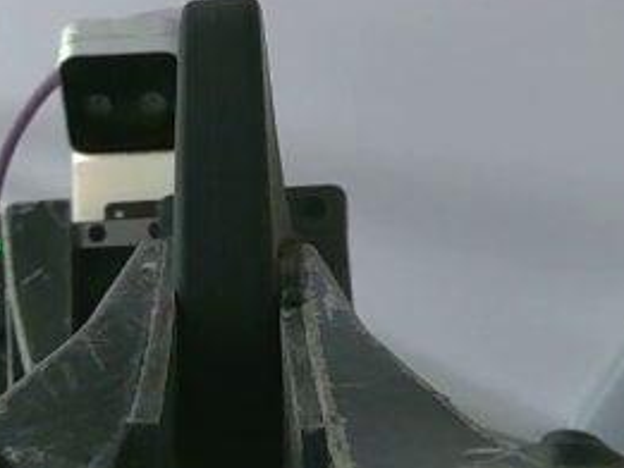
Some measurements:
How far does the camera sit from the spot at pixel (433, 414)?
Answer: 10.0 centimetres.
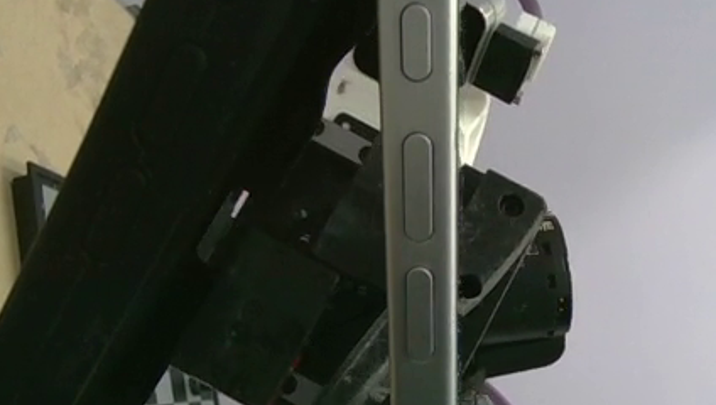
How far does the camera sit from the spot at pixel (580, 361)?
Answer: 84.3 centimetres.
